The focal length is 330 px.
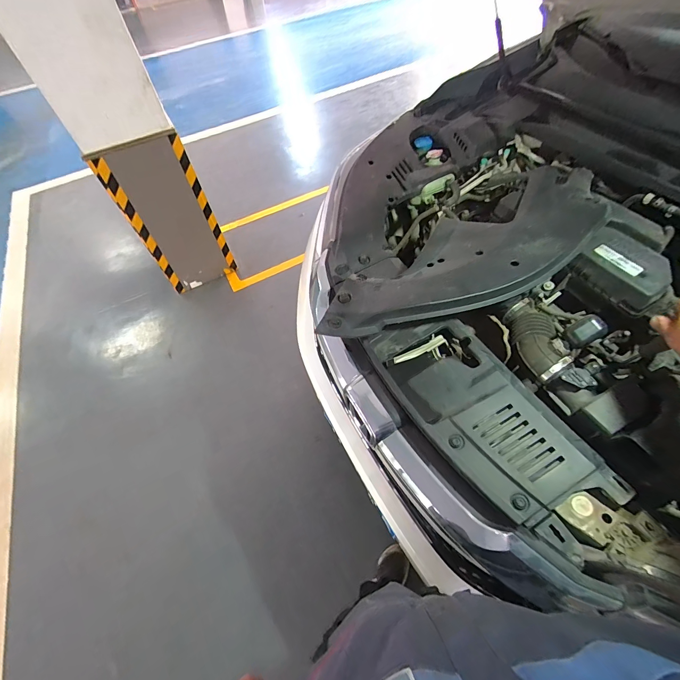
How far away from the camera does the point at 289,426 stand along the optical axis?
157.5 cm

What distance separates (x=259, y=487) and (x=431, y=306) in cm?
112.4

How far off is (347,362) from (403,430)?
0.672 ft

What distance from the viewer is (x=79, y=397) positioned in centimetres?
174.9

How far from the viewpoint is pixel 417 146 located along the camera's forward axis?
106.3cm

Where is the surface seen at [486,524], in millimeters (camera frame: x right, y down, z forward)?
(245, 310, 559)

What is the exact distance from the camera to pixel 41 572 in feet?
4.211

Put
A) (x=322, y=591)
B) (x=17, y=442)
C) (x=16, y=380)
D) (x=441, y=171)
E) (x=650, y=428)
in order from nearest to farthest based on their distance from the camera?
(x=650, y=428)
(x=441, y=171)
(x=322, y=591)
(x=17, y=442)
(x=16, y=380)

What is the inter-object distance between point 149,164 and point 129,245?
110.8cm

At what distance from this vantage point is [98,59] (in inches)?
50.35

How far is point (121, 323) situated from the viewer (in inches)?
79.49

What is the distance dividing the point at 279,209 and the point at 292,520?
2015 millimetres

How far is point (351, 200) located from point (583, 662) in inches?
38.29

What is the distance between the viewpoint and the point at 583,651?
274 millimetres

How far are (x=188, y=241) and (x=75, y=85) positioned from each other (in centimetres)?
76.4

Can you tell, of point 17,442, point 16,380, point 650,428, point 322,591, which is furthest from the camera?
point 16,380

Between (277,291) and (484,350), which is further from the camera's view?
(277,291)

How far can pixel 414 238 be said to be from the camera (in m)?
1.031

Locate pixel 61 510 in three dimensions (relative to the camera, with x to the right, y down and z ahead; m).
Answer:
(-1.189, 0.729, 1.425)

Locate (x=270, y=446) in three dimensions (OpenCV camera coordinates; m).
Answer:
(-0.318, 0.488, 1.525)

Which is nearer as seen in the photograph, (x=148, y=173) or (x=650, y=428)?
(x=650, y=428)

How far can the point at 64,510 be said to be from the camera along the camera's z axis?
1425 millimetres

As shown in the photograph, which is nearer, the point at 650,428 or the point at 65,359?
the point at 650,428
